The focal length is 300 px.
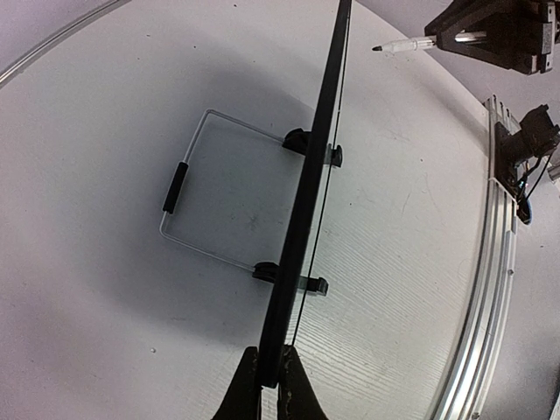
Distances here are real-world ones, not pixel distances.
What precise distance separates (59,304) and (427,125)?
577 mm

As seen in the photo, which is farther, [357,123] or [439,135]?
[439,135]

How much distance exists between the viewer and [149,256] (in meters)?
0.26

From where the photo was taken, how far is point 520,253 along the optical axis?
16.55 inches

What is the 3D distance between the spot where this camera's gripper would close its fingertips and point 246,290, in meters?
0.19

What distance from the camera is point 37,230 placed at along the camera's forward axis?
231 mm

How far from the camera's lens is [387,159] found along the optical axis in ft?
1.30

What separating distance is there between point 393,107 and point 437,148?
0.10m

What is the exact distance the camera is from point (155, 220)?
27.4 cm

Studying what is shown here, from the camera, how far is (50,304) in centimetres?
21.3

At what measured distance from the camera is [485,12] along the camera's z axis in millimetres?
152

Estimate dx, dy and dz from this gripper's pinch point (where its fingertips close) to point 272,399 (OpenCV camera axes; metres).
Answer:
(0.000, 0.134, 0.149)

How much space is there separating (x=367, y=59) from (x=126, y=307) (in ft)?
1.73

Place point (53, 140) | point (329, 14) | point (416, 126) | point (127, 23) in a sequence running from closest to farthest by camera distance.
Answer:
point (53, 140), point (127, 23), point (416, 126), point (329, 14)

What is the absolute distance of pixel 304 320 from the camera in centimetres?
28.1

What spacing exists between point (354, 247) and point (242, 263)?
131mm

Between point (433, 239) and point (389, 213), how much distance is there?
0.08 m

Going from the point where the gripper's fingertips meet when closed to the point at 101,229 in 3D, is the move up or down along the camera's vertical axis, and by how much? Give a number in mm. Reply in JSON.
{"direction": "up", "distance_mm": 28}

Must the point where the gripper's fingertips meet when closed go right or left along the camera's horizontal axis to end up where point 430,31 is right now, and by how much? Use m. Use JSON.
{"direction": "right", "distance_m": 0.121}

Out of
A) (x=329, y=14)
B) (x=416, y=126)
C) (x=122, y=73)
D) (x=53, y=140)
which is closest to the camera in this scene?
(x=53, y=140)

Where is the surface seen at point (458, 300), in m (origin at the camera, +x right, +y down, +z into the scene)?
(0.261, 0.135, 0.348)

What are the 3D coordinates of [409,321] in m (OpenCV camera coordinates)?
(0.164, 0.141, 0.314)

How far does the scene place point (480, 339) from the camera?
32.6cm

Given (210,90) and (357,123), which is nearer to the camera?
(210,90)

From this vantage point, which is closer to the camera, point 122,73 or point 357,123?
point 122,73

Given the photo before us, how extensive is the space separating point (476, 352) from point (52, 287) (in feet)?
1.71

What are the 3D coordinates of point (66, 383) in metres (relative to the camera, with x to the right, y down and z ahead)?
(-0.186, 0.162, 0.191)
